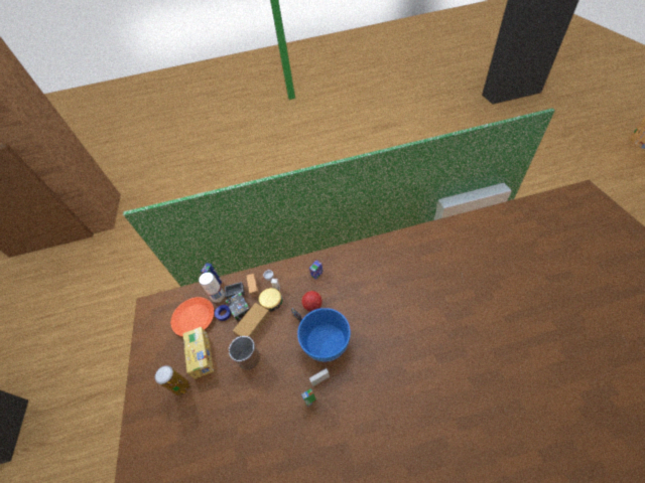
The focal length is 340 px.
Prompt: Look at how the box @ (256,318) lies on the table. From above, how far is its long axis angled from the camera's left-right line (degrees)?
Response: around 58°

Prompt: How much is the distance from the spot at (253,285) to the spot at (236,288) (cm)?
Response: around 8.5 centimeters

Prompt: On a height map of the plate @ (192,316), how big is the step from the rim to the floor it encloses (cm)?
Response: around 1.4 centimeters

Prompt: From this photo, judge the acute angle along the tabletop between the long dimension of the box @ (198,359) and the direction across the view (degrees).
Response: around 70°

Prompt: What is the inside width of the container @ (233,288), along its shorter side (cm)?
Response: around 4.0 centimeters

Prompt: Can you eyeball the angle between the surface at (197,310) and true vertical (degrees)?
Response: around 90°

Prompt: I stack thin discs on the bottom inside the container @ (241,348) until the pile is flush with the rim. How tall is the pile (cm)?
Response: around 9.0 centimeters

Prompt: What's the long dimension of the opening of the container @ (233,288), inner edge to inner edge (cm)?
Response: around 6.1 centimeters

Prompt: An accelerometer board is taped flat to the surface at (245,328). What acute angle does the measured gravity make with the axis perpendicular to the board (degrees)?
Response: around 1°

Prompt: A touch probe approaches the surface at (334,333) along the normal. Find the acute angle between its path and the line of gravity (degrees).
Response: around 1°

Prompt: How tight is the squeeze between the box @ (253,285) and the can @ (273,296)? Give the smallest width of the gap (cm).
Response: around 1.8 centimeters

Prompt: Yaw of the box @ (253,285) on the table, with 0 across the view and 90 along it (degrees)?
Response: around 74°

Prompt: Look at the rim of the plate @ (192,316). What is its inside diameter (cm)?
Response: around 15.3 centimeters

